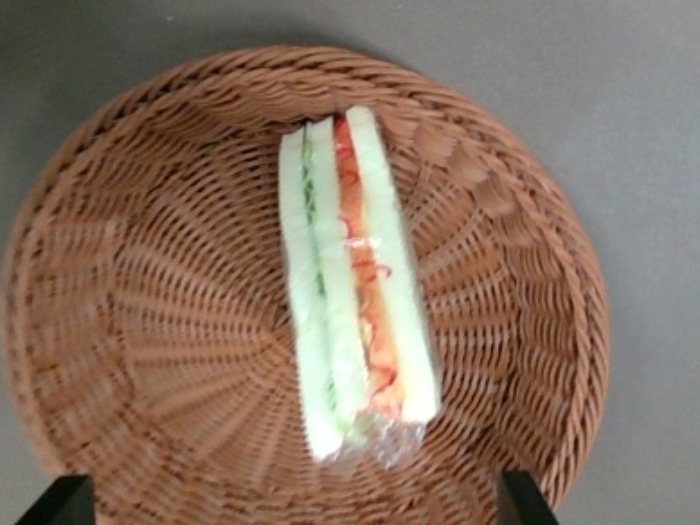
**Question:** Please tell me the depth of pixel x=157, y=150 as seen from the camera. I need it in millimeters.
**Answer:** 344

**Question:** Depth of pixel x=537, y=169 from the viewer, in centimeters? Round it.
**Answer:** 30

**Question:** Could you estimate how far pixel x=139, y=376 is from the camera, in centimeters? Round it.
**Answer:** 40

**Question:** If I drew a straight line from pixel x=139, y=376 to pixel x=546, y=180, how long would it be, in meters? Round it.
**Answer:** 0.25

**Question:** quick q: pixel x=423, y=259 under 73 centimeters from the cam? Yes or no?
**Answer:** yes

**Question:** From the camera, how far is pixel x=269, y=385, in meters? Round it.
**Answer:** 0.39

